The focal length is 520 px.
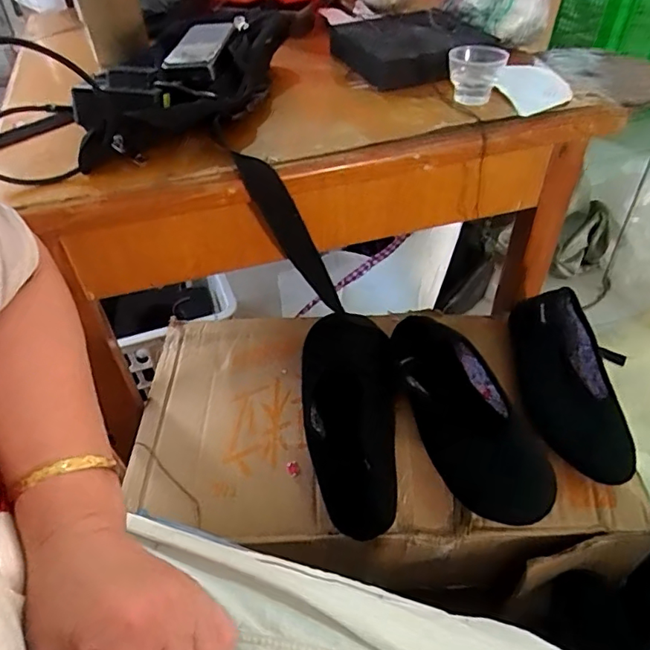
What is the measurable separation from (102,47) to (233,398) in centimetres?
46.0

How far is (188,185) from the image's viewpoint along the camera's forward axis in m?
0.449

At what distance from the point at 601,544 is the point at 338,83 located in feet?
1.855

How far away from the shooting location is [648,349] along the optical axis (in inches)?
40.54

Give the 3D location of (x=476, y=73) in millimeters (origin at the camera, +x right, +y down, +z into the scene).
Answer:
(146, -242, 504)

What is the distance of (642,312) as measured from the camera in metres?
1.064

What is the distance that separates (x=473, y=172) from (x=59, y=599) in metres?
0.484

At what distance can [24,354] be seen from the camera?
0.322 meters

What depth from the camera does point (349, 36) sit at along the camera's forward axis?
632 mm

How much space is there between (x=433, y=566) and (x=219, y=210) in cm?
42.4

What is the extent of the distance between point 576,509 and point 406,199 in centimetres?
36.0

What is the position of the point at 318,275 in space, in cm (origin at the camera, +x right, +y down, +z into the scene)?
(-0.7, -5.1, 54.3)

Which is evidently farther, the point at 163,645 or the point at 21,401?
the point at 21,401

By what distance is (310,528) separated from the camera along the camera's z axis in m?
0.532

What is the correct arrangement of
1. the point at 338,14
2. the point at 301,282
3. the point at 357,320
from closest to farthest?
the point at 357,320
the point at 338,14
the point at 301,282

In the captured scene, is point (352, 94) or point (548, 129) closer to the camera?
point (548, 129)

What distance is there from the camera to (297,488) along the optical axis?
553 mm

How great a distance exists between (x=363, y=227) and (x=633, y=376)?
72.8cm

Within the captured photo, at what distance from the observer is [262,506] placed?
1.783 ft

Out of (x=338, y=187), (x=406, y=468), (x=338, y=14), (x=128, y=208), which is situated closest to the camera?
(x=128, y=208)

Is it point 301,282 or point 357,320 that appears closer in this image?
point 357,320

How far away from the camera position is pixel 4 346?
31.7 cm

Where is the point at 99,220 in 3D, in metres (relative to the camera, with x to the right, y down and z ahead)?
(-0.193, -0.090, 0.448)
